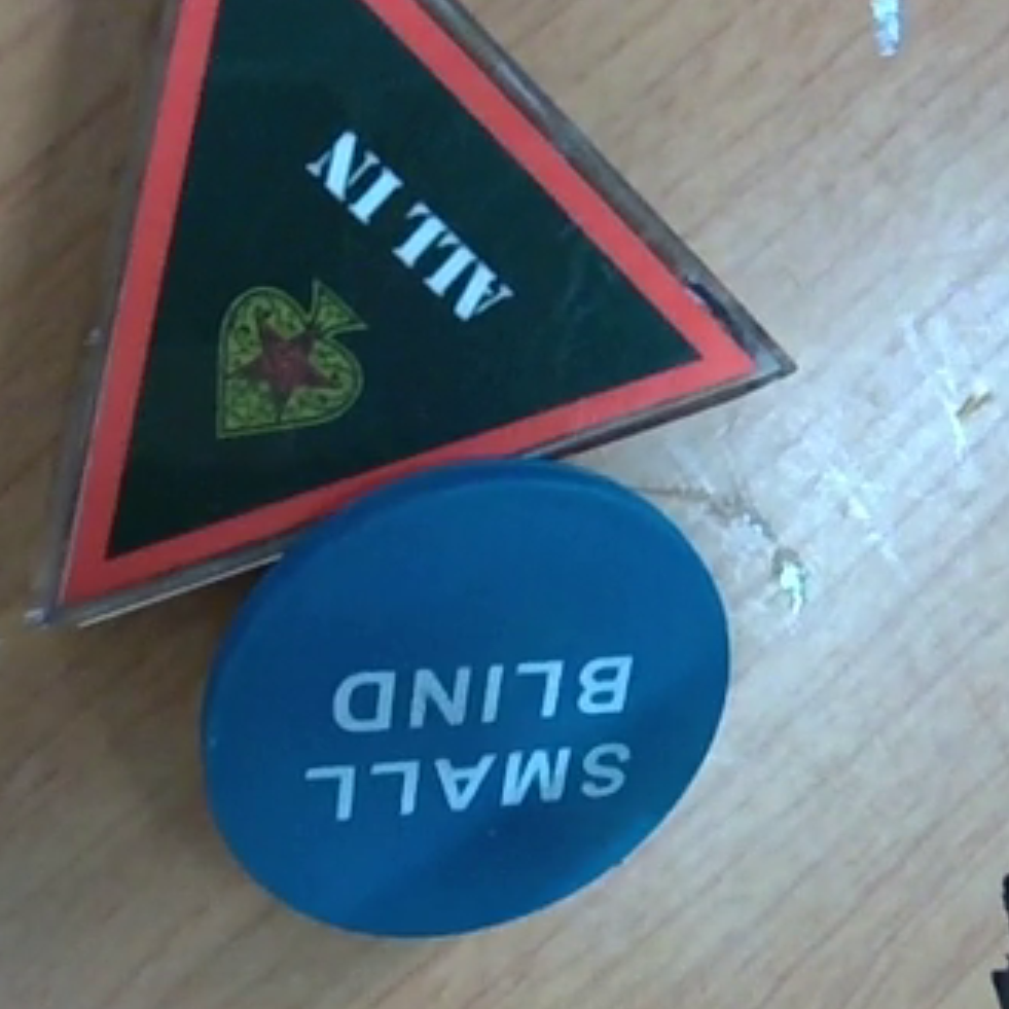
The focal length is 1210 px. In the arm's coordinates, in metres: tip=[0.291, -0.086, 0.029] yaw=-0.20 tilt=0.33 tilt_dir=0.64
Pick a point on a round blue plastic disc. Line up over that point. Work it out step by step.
Round blue plastic disc: at (473, 683)
Going straight down, the gripper lands at: (402, 832)
Gap right in the picture ~ 0.006 m
Gap up in the picture ~ 0.015 m
Picture right, in the arm's axes = (cos(yaw), sin(yaw)) = (cos(-0.20), sin(-0.20)) = (0.980, -0.199)
Picture up, in the arm's axes = (-sin(yaw), cos(yaw)) = (0.199, 0.980)
Move = gap right * picture right + gap up * picture up = 0.006 * (0.980, -0.199) + 0.015 * (0.199, 0.980) = (0.009, 0.014) m
Target = tip + move = (0.291, -0.086) + (0.009, 0.014) = (0.300, -0.072) m
Distance to move = sqrt(0.009**2 + 0.014**2) = 0.017 m
Lined up to begin with (within 0.02 m)? 0.017 < 0.02, so yes
